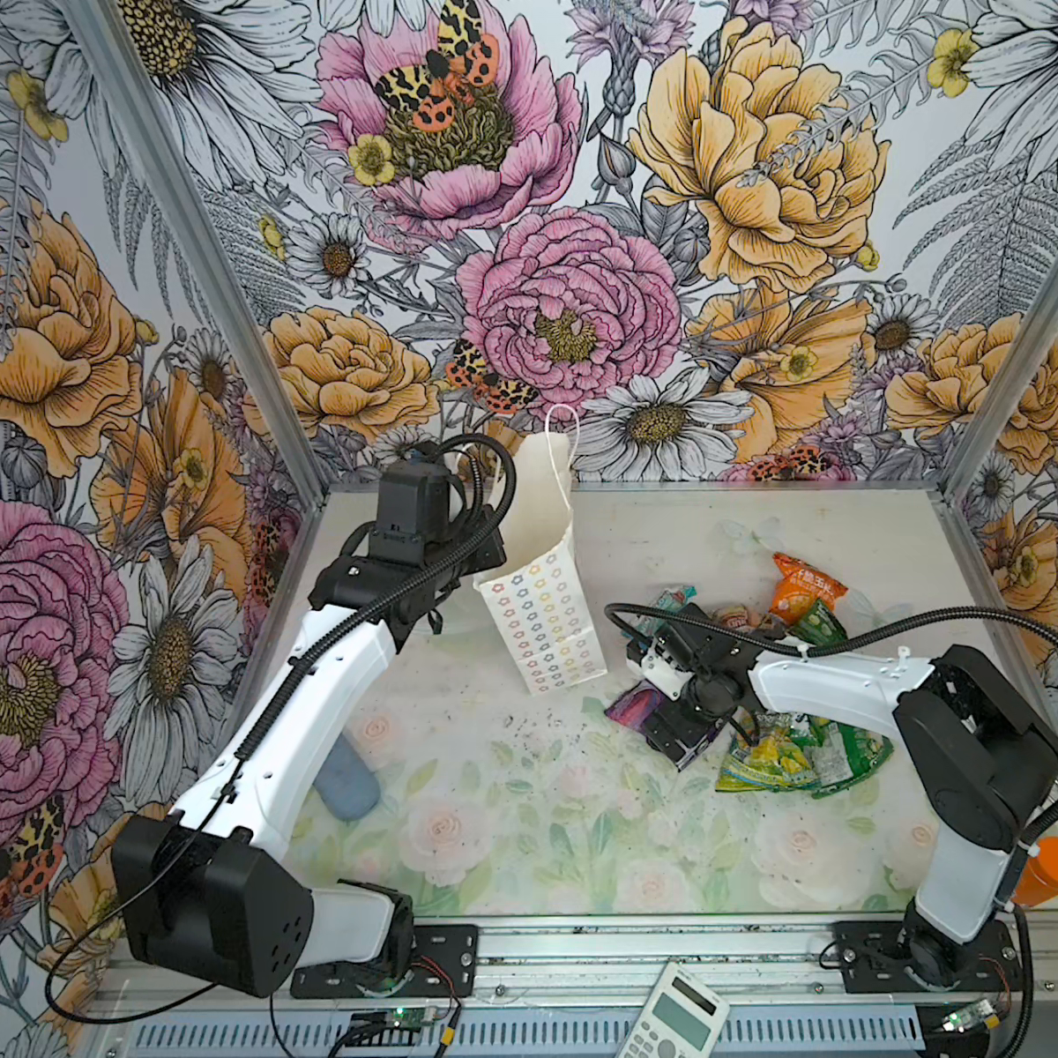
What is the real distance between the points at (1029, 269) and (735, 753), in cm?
80.6
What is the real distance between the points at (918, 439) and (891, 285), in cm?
33.1
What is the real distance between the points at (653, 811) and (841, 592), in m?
0.461
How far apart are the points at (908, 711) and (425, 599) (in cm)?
39.8
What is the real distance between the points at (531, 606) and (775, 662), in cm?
29.1
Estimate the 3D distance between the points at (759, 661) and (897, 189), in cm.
67.1
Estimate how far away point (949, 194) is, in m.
0.885
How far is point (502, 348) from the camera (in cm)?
105.7
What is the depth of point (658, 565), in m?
1.133
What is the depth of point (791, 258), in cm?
95.1
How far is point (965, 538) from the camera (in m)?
1.225
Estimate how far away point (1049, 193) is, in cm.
88.5
